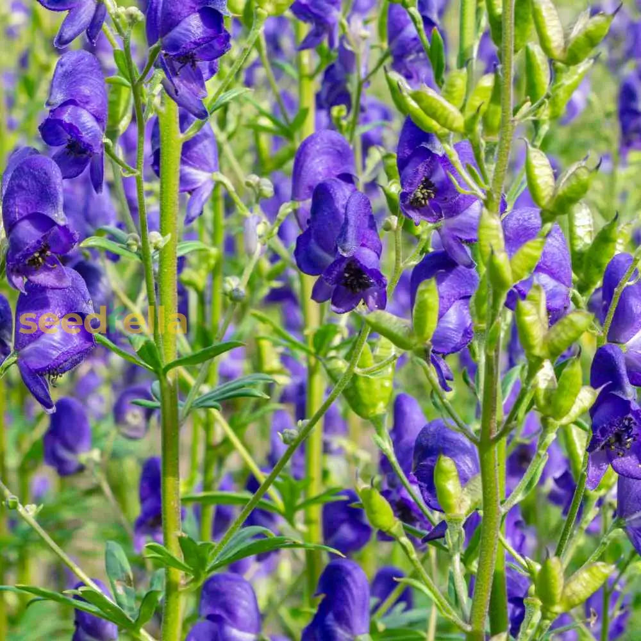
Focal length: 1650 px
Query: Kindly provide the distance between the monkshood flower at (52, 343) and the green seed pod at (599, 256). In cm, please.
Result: Just about 12.8 cm.
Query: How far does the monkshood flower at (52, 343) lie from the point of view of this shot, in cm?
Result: Maybe 38.5 cm.
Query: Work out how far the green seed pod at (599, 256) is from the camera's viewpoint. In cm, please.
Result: That's 37.6 cm.
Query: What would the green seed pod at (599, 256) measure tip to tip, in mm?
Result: 20 mm end to end.
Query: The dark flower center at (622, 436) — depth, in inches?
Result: Approximately 14.1 in.
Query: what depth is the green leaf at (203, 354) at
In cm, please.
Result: Maybe 37.7 cm.
